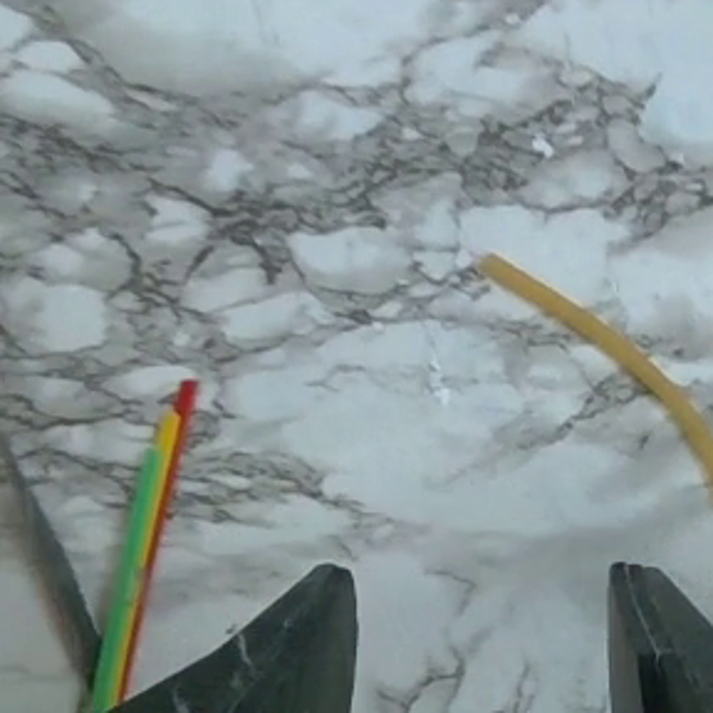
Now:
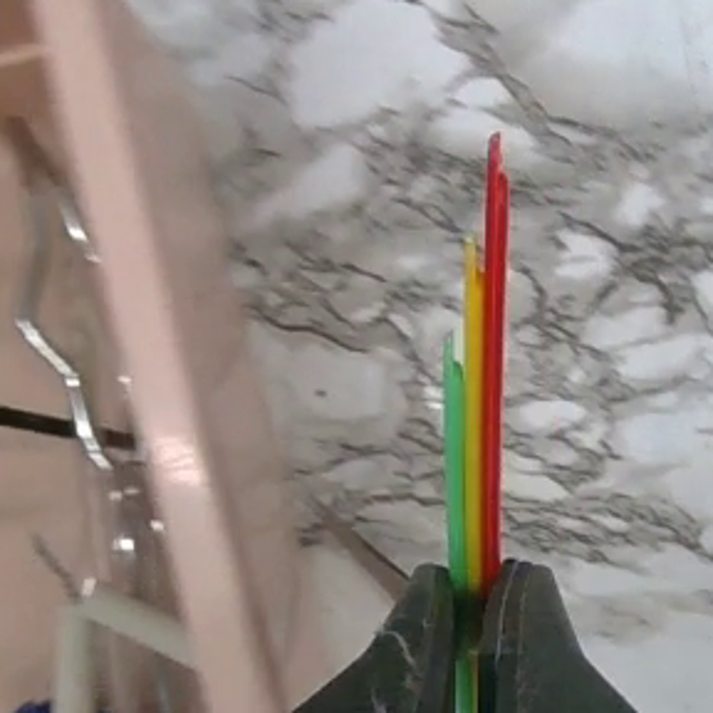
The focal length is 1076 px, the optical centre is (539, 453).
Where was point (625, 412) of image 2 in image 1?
[234, 371]
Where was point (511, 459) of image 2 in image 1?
[123, 429]
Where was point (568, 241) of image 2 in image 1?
[158, 206]
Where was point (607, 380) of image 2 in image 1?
[213, 341]
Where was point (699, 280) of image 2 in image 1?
[293, 241]
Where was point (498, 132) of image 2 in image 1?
[69, 97]
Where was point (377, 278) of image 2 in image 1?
out of view
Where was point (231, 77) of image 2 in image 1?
out of view
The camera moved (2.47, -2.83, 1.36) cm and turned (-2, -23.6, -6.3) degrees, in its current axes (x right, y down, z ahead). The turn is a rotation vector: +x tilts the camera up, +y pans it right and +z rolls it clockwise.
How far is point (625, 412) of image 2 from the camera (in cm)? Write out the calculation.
In image 1: (234, 371)
Lens distortion: small
With the camera's turn undone = (234, 371) rotated by (2, 23.6, 6.3) degrees = (697, 327)
Disparity in y = 327 - 412 = -85 px
Pixels from centre = 327 - 453 = -126 px
Depth = (focal length * move down - pixels from centre * move ahead) / disparity = (1076 * (-2.83) - (-126) * 1.36) / (-85) = (-3045.08 - (-171.36)) / (-85) = -2873.72 / (-85) = 33.8 cm
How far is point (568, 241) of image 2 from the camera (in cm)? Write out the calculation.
In image 1: (158, 206)
Lens distortion: small
With the camera's turn undone = (158, 206) rotated by (2, 23.6, 6.3) degrees = (644, 164)
Disparity in y = 164 - 241 = -77 px
Pixels from centre = 164 - 453 = -289 px
Depth = (focal length * move down - pixels from centre * move ahead) / disparity = (1076 * (-2.83) - (-289) * 1.36) / (-77) = (-3045.08 - (-393.04)) / (-77) = -2652.04 / (-77) = 34.4 cm
